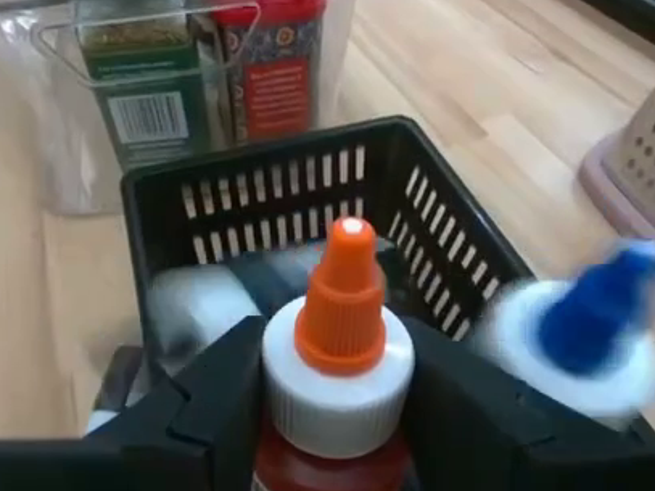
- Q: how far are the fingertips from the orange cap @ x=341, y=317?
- Approx. 0.030 metres.
